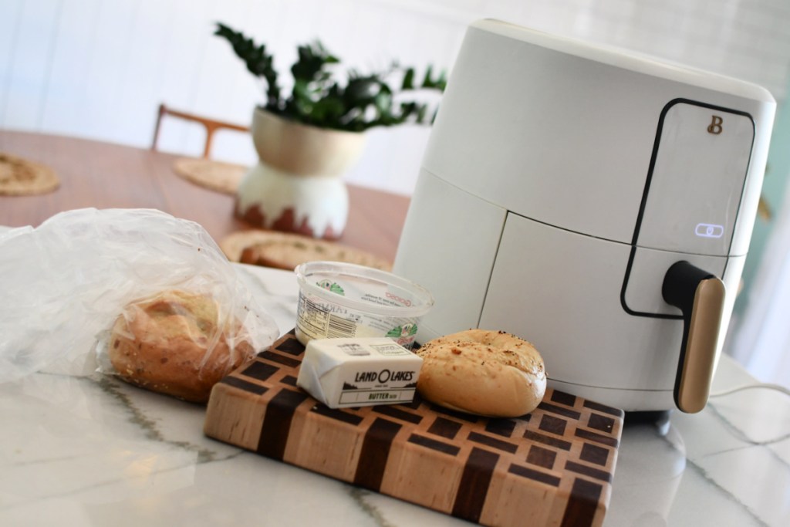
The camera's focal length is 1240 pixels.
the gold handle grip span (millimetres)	120
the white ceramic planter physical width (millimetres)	173
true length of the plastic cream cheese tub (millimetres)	107
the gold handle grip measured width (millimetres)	29
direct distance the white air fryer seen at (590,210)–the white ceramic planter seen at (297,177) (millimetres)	1243
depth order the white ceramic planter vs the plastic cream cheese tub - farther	white ceramic planter
